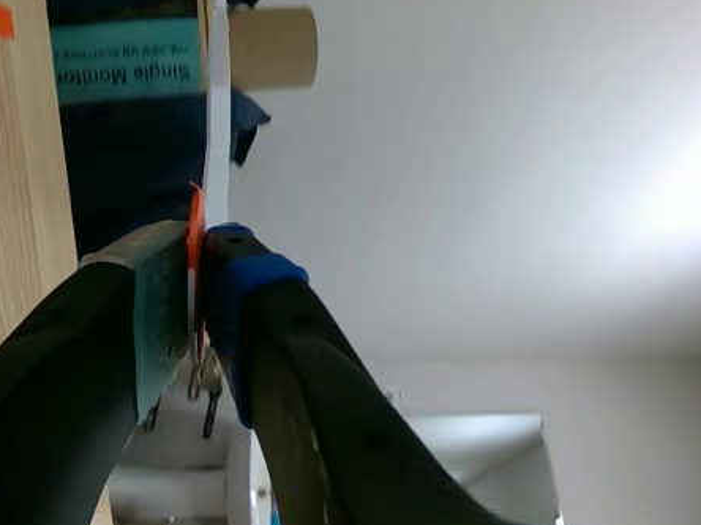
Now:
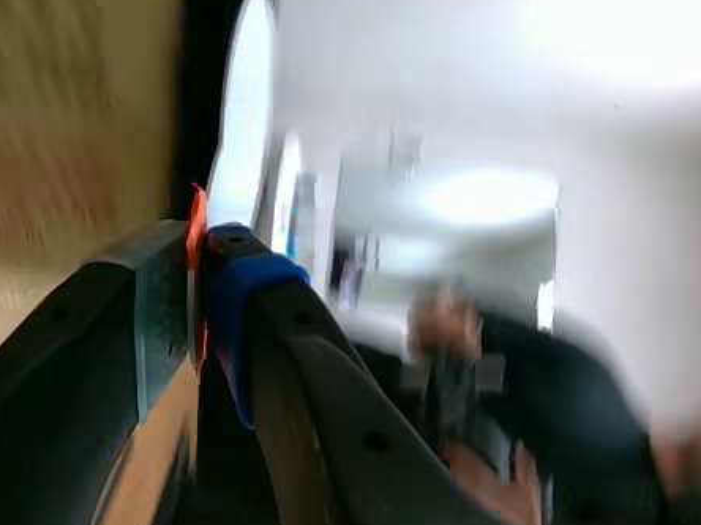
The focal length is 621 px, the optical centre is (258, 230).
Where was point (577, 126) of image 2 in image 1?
[535, 346]
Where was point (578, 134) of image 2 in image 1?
[539, 353]
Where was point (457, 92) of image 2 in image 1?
[411, 333]
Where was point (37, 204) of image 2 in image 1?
out of view
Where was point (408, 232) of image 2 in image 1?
hidden
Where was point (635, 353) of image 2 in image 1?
out of view
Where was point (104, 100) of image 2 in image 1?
out of view
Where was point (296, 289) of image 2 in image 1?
on the gripper
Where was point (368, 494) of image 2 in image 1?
on the gripper
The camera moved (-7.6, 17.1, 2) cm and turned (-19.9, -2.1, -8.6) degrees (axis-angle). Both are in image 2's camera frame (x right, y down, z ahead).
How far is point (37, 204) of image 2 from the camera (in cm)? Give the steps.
Match in image 1: out of view, so can't triangulate
Depth: about 16.3 cm
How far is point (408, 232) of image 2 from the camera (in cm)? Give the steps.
Match in image 1: hidden, so can't triangulate
Depth: about 245.3 cm
